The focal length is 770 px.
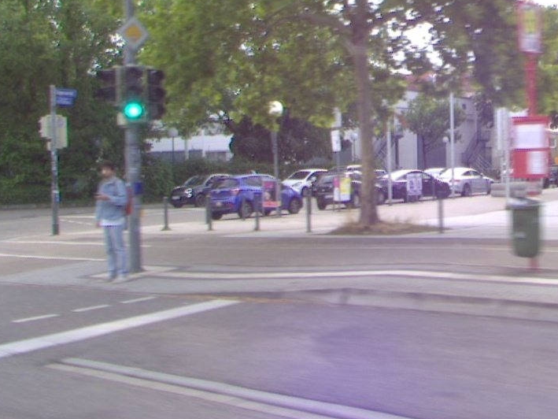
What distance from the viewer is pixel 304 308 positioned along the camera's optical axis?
354 inches

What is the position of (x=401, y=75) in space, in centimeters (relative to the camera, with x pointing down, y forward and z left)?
(-312, 1840, -296)

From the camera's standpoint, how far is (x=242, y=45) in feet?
64.9

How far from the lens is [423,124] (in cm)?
6642

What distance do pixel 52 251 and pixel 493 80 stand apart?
9.77 metres

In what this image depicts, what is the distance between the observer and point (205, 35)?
18.3 m

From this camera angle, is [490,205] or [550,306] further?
[490,205]

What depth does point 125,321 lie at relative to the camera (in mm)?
8952

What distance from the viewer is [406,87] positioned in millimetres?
18330

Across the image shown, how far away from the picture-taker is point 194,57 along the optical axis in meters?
17.6

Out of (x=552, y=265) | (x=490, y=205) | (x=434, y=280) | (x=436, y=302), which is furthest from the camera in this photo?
(x=490, y=205)

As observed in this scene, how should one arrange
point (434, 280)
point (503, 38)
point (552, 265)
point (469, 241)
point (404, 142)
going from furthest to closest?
point (404, 142), point (503, 38), point (469, 241), point (552, 265), point (434, 280)

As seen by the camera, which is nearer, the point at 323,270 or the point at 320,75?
the point at 323,270

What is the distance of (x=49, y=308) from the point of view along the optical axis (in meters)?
10.3

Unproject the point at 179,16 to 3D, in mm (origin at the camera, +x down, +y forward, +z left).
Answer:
(-4524, 19499, 2322)

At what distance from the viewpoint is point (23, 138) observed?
4052cm

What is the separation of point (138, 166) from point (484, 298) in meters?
35.6

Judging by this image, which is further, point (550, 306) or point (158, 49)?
point (158, 49)

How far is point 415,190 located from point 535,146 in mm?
24156

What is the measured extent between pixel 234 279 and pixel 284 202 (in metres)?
17.3

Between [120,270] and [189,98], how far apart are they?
6.31 meters

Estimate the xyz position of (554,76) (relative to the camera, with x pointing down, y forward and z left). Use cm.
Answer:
(-305, 1757, -657)

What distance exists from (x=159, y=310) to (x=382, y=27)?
1007cm
